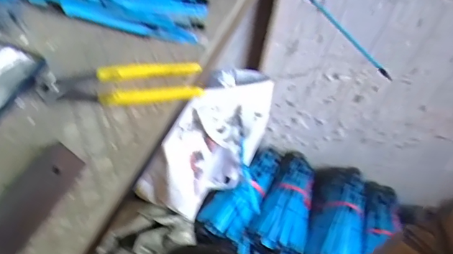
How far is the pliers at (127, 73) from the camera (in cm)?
44.4
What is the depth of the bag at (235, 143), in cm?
91.7
